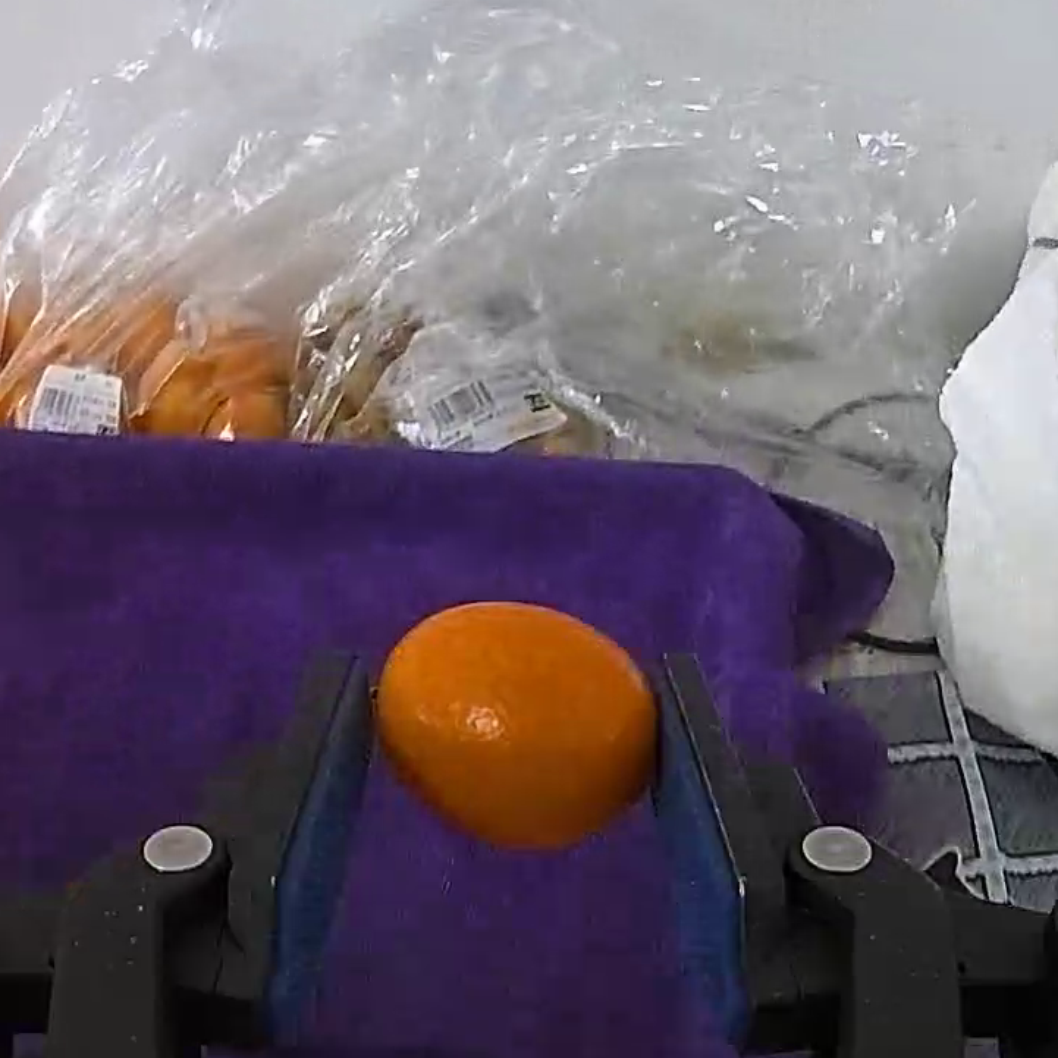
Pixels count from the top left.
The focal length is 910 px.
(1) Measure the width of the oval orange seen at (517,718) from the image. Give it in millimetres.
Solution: About 34 mm, judging by the image.
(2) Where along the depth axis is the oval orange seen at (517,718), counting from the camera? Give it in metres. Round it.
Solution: Depth: 0.10 m.
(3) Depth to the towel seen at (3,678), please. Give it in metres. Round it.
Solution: 0.27 m from the camera.
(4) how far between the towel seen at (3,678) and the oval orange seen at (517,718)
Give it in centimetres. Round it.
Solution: They're about 25 cm apart.
